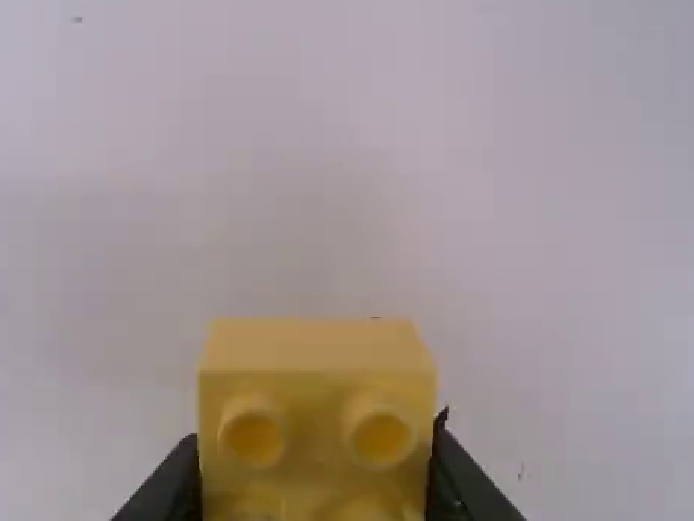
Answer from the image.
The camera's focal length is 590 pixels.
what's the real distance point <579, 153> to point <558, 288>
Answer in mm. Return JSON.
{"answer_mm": 35}
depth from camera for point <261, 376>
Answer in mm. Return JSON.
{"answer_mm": 78}
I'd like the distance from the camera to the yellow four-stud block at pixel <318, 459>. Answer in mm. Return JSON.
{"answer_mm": 80}
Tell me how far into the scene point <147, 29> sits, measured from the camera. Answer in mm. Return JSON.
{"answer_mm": 150}
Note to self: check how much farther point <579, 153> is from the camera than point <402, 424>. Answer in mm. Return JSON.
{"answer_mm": 77}
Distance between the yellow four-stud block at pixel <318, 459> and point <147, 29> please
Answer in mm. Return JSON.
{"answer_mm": 121}
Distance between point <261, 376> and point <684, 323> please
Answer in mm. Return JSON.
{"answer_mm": 130}
